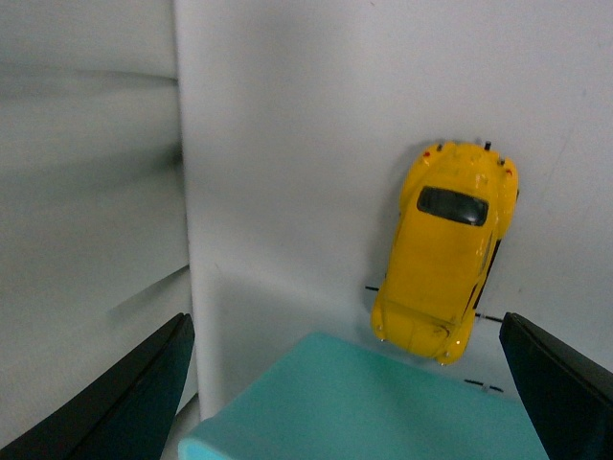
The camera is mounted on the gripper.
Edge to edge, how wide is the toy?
approximately 4.1 cm

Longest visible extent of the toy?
approximately 10.2 cm

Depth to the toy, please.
approximately 15.4 cm

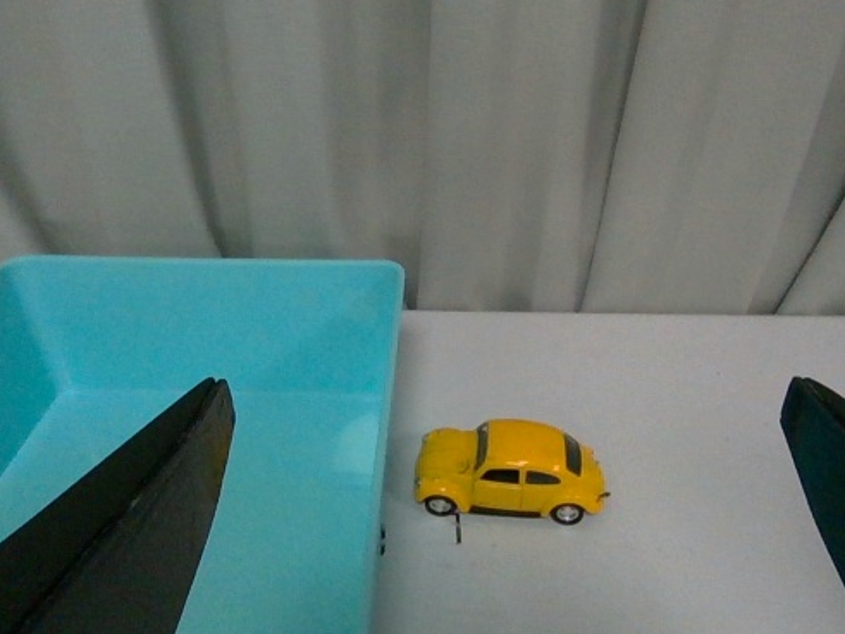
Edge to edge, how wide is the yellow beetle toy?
approximately 5.1 cm

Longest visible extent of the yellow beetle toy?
approximately 10.3 cm

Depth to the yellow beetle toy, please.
approximately 36.4 cm

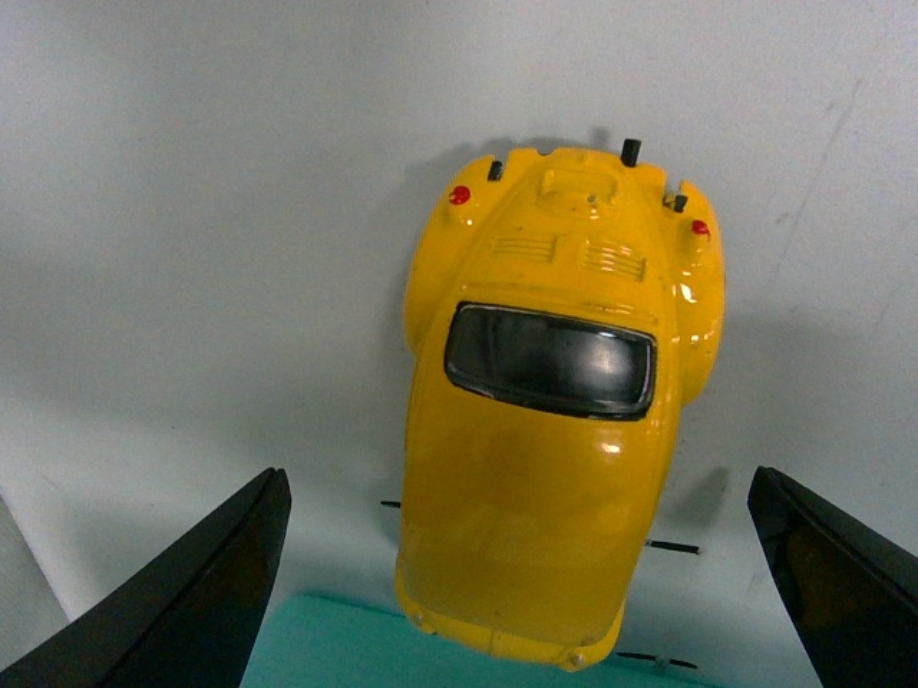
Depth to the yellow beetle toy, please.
approximately 7.5 cm

